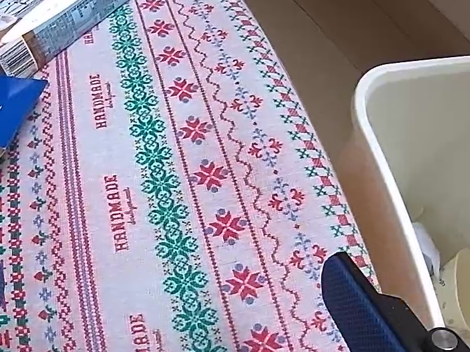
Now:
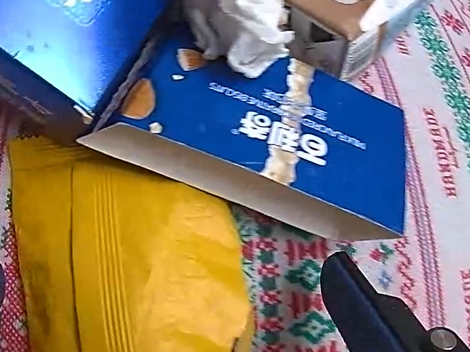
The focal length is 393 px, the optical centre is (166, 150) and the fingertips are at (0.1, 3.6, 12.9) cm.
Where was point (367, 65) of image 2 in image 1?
[37, 60]
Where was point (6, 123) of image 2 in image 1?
out of view
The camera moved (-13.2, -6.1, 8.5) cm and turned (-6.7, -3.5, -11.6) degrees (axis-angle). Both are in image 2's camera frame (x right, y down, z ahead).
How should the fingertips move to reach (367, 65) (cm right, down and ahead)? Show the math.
Match in image 1: (37, 60)
Lens distortion: too large to triangulate
Depth by eye ≈ 14.0 cm
Right of the camera ≈ 8.1 cm
Down from the camera ≈ -3.4 cm
From the fingertips = (right, down, depth) - fingertips = (8.1, -3.4, 14.0) - (0.1, 3.6, 12.9) = (8.0, -7.0, 1.1) cm
Between the fingers? no
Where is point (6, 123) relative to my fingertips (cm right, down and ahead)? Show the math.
Match in image 1: out of view, so can't triangulate
Depth by eye ≈ 14.9 cm
Right of the camera ≈ -6.5 cm
Down from the camera ≈ -1.1 cm
From the fingertips = (right, down, depth) - fingertips = (-6.5, -1.1, 14.9) - (0.1, 3.6, 12.9) = (-6.6, -4.7, 2.0) cm
Between the fingers? no
